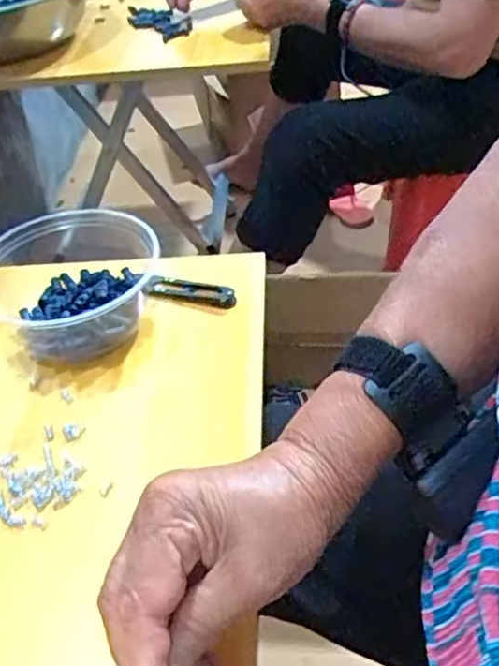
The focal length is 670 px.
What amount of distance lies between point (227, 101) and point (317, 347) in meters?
0.874

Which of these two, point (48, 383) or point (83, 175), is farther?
point (83, 175)

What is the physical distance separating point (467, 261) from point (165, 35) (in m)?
0.856

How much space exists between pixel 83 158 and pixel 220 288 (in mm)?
1329

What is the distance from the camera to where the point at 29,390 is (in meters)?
0.469

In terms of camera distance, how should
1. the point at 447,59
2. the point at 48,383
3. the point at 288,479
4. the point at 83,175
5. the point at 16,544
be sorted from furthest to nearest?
1. the point at 83,175
2. the point at 447,59
3. the point at 48,383
4. the point at 16,544
5. the point at 288,479

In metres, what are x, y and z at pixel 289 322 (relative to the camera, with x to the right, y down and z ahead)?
(0.059, -0.015, 0.988)

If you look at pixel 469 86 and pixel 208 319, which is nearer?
pixel 208 319

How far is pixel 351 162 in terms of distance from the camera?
39.55 inches

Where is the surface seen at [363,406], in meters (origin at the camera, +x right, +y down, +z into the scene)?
(0.053, 0.034, 0.311)

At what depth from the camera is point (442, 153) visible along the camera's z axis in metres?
1.043

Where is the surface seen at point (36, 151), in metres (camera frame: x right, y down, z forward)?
(-0.477, -0.407, 1.491)

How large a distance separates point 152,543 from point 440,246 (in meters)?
0.196

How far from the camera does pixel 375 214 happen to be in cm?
156.9

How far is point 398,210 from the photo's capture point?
1188 mm

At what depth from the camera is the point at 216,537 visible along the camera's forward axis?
0.913ft

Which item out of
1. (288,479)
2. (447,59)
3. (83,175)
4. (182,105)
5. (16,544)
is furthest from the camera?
(182,105)

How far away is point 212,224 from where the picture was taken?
1.506 m

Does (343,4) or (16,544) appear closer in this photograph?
(16,544)

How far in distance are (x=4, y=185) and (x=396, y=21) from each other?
0.809m

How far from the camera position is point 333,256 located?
4.691 feet

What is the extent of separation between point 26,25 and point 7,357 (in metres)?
0.654

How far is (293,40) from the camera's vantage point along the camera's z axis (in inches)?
41.14
